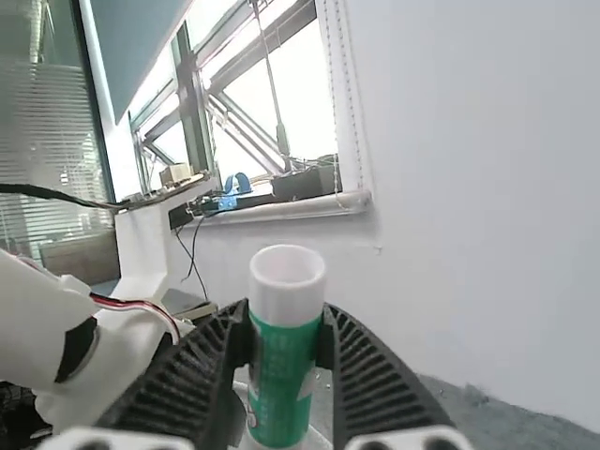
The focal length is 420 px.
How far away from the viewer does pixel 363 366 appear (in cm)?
9.6

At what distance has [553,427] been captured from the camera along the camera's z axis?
0.408m

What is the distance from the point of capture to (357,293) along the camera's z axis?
722mm

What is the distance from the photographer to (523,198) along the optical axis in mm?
468

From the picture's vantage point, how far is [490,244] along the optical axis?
509mm

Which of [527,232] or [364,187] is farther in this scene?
[364,187]

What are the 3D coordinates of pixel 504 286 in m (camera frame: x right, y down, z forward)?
(0.232, 0.072, 0.502)

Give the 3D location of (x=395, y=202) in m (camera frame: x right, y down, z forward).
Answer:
(0.126, -0.034, 0.617)

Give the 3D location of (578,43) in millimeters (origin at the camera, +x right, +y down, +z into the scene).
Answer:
(255, -172, 398)

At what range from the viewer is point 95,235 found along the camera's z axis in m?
2.009

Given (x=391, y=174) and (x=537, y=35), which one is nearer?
(x=537, y=35)

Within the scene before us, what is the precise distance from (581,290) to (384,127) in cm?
32.0

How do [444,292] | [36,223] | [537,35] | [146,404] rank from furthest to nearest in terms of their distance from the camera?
[36,223] > [444,292] > [537,35] > [146,404]

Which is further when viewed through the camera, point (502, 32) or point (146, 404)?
point (502, 32)

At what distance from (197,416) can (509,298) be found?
493mm

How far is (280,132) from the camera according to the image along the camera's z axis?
38.88 inches

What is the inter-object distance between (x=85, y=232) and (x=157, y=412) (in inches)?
85.44

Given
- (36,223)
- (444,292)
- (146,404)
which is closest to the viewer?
(146,404)

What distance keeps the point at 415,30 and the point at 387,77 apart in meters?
0.070

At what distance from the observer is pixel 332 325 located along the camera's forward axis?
112 mm

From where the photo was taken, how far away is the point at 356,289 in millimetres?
722

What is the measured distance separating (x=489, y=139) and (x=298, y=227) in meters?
0.425
